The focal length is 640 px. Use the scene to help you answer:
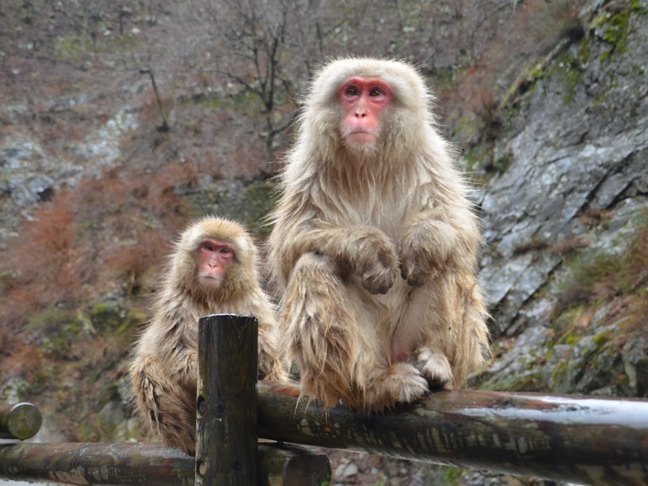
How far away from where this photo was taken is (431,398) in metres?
2.06

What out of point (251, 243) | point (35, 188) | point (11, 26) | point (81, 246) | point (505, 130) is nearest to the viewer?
point (251, 243)

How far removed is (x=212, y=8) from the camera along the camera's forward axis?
14.7m

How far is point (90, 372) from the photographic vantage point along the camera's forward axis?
908 centimetres

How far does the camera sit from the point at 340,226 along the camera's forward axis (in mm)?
2545

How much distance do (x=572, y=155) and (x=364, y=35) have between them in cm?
850

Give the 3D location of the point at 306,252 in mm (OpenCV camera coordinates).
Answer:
(-68, 35, 2456)

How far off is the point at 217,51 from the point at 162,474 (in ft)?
49.2

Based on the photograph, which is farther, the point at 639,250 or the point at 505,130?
the point at 505,130

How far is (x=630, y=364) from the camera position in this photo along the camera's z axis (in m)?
5.36

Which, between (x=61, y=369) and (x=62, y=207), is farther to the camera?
(x=62, y=207)

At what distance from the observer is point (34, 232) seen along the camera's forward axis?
465 inches

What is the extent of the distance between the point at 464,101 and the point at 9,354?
27.6 feet

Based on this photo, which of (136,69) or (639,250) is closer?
(639,250)

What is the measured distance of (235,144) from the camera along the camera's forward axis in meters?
14.0

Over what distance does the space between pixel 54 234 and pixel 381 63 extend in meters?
10.3

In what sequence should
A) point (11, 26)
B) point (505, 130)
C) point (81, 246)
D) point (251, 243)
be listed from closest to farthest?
point (251, 243), point (505, 130), point (81, 246), point (11, 26)

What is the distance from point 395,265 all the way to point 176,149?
1235 cm

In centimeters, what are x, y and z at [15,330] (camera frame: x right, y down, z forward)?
(-494, 140, 1012)

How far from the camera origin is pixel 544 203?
7.75 m

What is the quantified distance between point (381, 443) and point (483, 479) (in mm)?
4312

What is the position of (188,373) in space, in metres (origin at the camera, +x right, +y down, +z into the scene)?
(-0.69, 0.67, 3.25)

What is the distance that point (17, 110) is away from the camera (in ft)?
52.3
